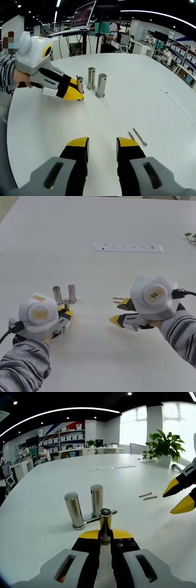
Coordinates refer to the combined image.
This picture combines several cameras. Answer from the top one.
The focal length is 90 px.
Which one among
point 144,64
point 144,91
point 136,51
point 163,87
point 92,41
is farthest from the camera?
point 136,51

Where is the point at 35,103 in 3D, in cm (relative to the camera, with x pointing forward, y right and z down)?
(19.7, -17.5, 1.3)

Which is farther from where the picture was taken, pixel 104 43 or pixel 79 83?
pixel 104 43

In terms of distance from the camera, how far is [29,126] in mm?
146

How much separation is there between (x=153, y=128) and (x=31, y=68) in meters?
0.293

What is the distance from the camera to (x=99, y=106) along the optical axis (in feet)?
0.704

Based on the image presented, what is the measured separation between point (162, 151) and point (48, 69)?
13.00 inches

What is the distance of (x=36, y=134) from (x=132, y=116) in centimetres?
22.6

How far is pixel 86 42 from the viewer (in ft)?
2.225

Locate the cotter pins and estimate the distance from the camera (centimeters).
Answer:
(139, 136), 16.0 centimeters

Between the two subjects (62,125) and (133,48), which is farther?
(133,48)

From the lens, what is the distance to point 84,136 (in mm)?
154

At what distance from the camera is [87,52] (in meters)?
1.932

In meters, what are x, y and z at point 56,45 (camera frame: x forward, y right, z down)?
(1.475, -0.902, -1.164)

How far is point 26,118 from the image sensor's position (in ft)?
0.523

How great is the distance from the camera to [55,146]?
0.426ft

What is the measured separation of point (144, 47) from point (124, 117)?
3.658 m

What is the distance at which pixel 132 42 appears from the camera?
2914mm
